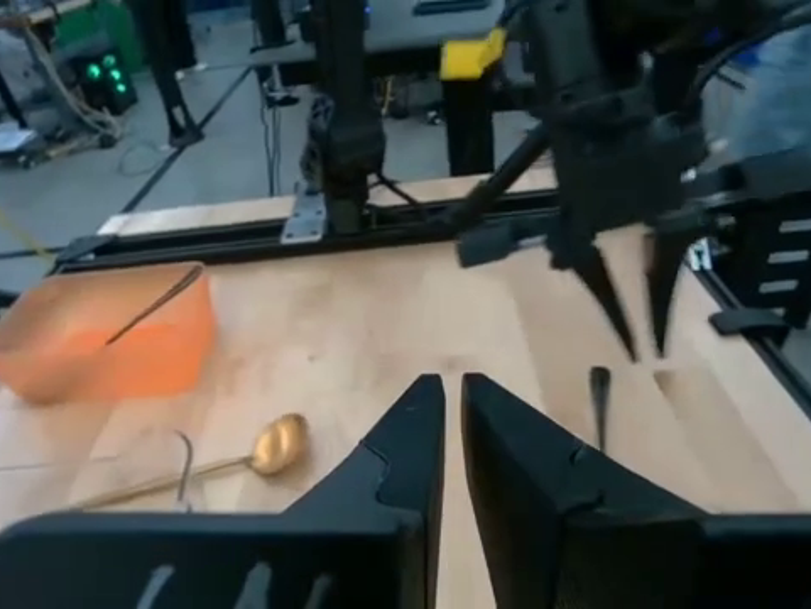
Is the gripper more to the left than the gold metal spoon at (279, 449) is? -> No
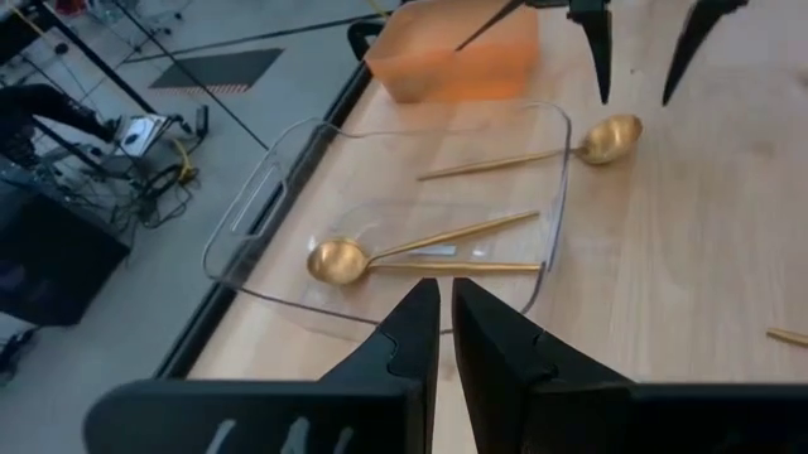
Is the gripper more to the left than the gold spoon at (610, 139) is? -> Yes
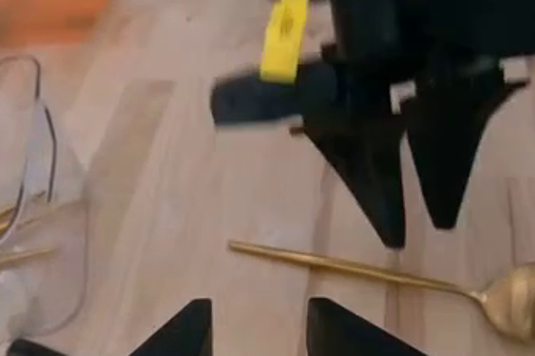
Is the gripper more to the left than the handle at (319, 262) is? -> Yes
